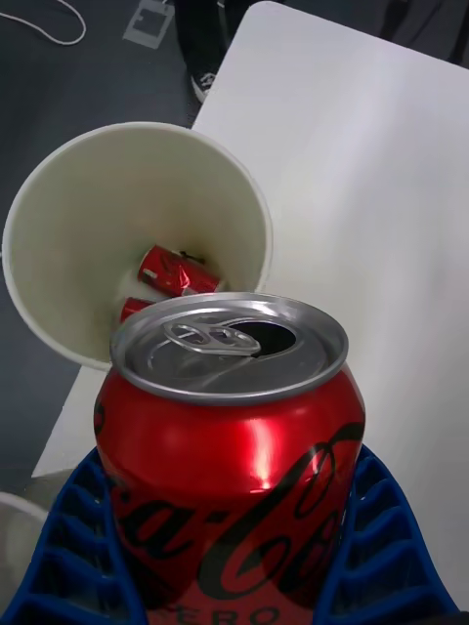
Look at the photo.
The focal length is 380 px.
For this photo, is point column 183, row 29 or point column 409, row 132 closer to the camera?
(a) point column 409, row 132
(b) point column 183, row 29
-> (a) point column 409, row 132
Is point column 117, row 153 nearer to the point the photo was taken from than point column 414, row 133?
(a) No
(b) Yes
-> (b) Yes
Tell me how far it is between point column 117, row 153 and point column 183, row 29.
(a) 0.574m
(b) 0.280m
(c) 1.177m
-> (c) 1.177m
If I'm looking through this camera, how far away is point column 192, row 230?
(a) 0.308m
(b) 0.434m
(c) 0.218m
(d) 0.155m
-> (b) 0.434m
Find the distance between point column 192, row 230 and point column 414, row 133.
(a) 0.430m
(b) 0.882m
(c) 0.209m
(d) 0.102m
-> (a) 0.430m
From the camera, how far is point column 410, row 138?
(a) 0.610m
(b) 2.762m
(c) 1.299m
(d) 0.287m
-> (a) 0.610m
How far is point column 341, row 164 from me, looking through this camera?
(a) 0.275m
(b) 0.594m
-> (b) 0.594m
